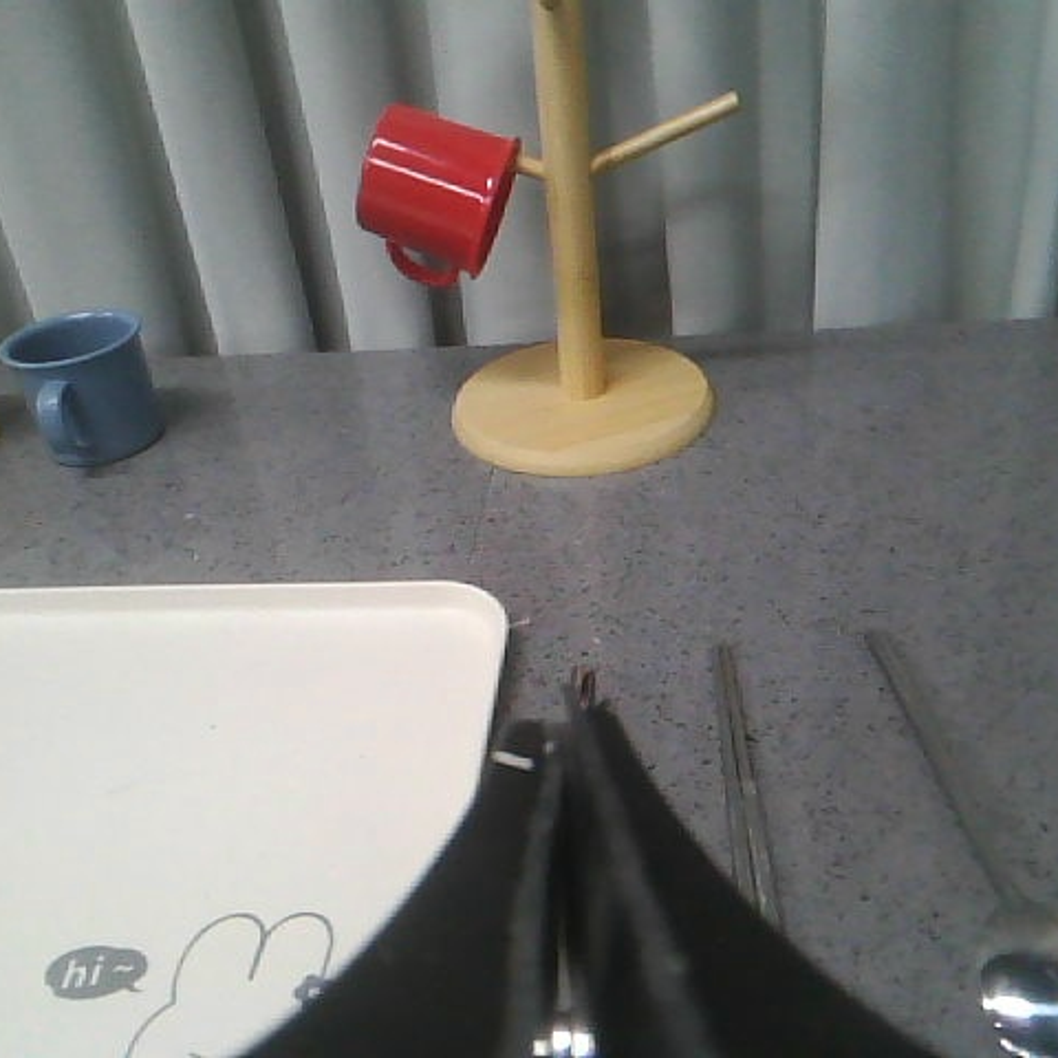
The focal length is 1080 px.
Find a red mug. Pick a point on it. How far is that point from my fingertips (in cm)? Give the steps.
Where the fingertips would meet: pixel (574, 801), depth ≈ 11.7 cm
Red mug: pixel (437, 177), depth ≈ 52.7 cm
Ahead = object depth − fingertip depth = 52.7 − 11.7 = 41.0 cm
Right of the fingertips ≈ -5.6 cm
Down from the fingertips ≈ -19.0 cm
Total distance = √(ahead² + right² + down²) = √(41.0² + (-5.6)² + (-19.0)²) = 45.5 cm
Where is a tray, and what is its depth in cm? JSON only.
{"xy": [144, 805], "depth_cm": 39.2}
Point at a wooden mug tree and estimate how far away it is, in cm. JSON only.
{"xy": [580, 406], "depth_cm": 60.0}
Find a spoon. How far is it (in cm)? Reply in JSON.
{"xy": [1050, 1003], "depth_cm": 30.5}
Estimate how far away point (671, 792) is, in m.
0.381
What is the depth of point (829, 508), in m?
0.519
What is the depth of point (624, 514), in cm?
52.8
